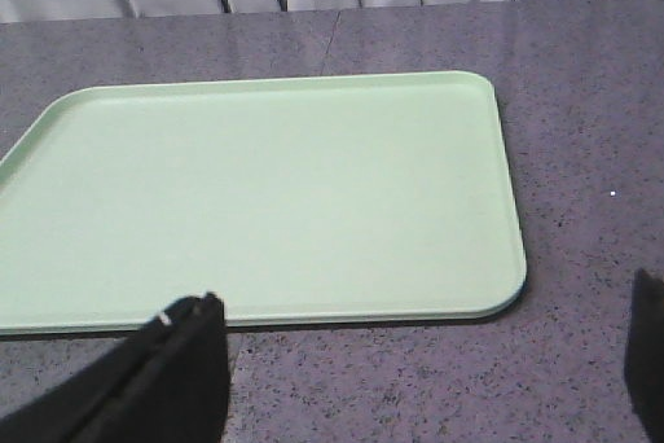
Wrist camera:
Prompt: From the fingertips, how far forward (along the gripper axis) is the tray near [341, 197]? (Unit: m)
Response: 0.304

Prompt: Tell me whether the tray is left or right of the end effector.
Response: left

